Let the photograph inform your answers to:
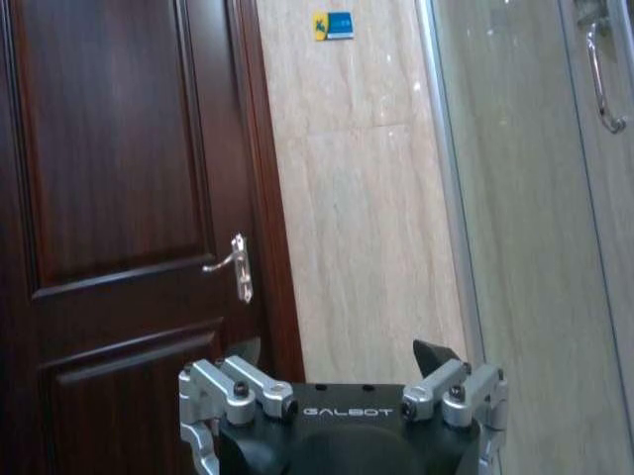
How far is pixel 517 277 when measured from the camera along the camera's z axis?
798mm

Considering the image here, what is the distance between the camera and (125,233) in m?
0.86

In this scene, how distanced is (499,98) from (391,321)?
0.52 meters

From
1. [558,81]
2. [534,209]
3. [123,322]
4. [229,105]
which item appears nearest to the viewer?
[558,81]

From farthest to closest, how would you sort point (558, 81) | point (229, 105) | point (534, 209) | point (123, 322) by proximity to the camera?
point (229, 105)
point (123, 322)
point (534, 209)
point (558, 81)

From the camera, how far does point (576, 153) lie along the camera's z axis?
63.3 cm

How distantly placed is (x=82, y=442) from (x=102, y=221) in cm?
42.2

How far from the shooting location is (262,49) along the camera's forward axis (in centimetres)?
87.8

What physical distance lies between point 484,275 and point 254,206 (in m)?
0.66

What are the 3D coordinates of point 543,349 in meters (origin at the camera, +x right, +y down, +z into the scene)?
(0.520, 0.188, 0.747)

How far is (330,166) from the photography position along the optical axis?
35.61 inches

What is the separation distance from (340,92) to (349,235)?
312 mm

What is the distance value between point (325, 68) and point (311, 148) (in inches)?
7.35

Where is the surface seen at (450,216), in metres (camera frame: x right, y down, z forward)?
(0.388, -0.059, 0.960)

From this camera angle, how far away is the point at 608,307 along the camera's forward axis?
1.981 ft

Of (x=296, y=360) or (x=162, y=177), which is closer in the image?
(x=296, y=360)

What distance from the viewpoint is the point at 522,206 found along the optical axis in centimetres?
76.6

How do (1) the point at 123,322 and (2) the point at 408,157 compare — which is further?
(2) the point at 408,157

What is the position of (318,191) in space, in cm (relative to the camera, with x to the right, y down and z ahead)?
(-0.5, -10.5, 89.1)

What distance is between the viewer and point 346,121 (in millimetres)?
927

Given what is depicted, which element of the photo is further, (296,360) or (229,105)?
(229,105)

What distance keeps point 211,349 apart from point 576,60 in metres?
0.97

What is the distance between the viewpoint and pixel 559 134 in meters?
0.66
